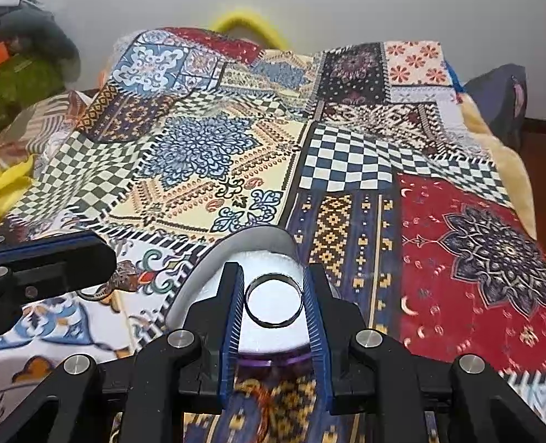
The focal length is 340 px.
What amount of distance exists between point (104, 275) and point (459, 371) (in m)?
0.121

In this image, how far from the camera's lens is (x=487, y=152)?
15.27 inches

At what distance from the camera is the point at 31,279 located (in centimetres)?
9.3

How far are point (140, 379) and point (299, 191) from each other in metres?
0.245

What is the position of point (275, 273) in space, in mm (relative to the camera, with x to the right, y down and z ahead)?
(1, 33, 213)

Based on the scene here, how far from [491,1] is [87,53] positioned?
1913 mm

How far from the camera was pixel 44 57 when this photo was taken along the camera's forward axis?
129.7 centimetres

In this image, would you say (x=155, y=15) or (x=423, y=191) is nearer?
(x=423, y=191)

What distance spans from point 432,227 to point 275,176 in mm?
146

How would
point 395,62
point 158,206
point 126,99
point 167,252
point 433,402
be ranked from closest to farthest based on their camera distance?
point 433,402
point 167,252
point 158,206
point 126,99
point 395,62

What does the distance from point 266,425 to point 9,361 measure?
0.563 ft

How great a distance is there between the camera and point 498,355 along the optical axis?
15.9cm

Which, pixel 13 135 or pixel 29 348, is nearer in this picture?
pixel 29 348

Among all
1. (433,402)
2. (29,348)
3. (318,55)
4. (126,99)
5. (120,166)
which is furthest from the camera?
(318,55)

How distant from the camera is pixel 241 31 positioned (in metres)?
1.240

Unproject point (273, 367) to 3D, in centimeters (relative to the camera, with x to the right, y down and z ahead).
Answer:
(0.0, 7.8, 17.0)

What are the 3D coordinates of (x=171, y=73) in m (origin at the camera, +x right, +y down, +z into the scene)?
(-0.191, -0.273, 0.571)

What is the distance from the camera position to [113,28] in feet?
4.235

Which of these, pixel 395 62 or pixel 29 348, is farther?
pixel 395 62

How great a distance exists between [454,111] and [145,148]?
507 millimetres

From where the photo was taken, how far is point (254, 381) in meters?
0.172

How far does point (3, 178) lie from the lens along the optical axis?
50.0 cm

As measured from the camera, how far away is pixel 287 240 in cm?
22.5
